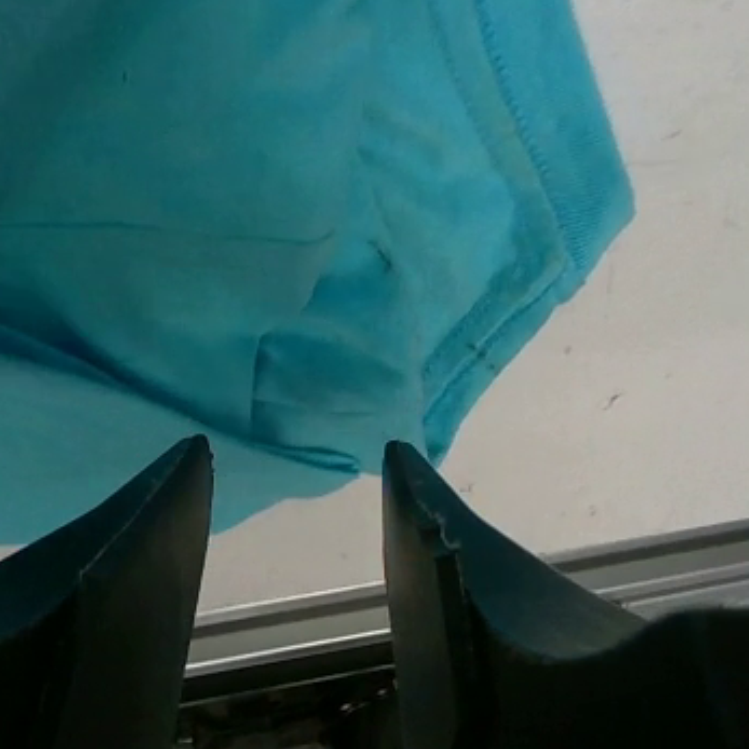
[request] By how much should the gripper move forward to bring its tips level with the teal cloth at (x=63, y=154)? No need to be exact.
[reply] Looks like 3 cm.
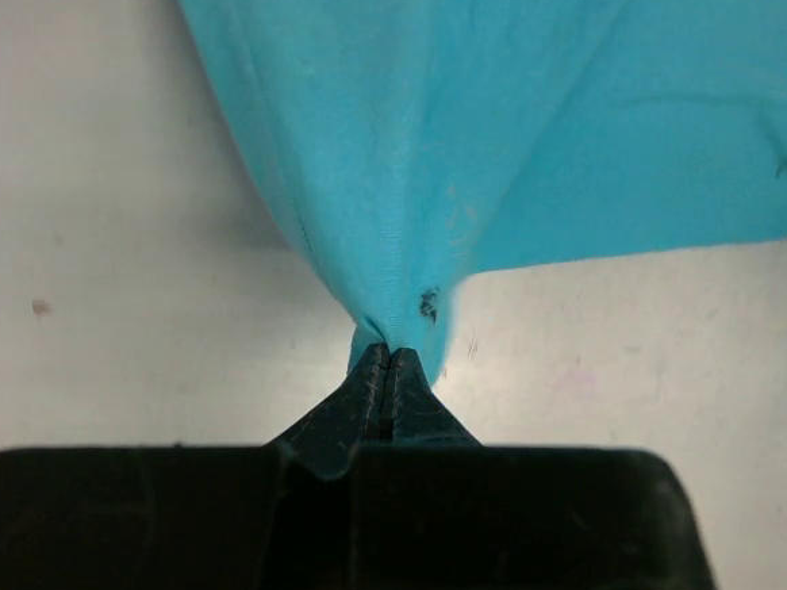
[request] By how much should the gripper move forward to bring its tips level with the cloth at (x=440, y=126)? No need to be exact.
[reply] Looks like 14 cm.
